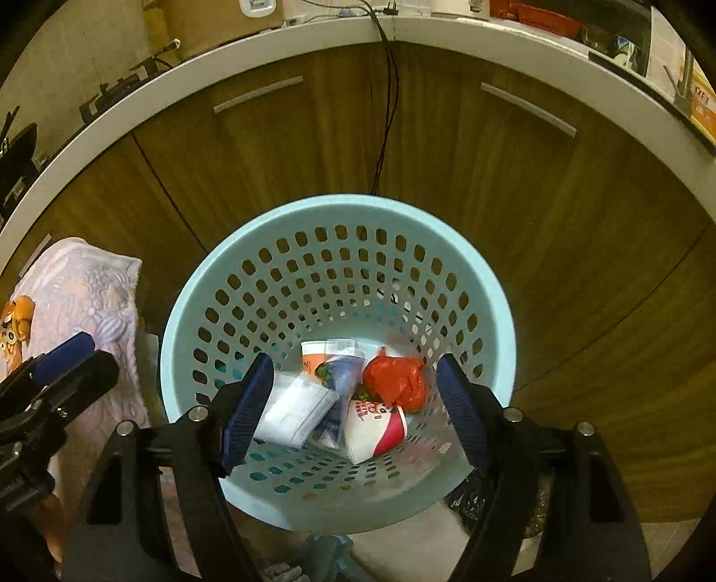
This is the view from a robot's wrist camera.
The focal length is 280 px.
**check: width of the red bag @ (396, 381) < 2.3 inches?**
no

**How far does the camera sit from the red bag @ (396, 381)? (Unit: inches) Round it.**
13

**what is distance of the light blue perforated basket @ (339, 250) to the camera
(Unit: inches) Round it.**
12

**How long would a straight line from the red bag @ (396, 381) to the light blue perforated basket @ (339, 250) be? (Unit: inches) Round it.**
7

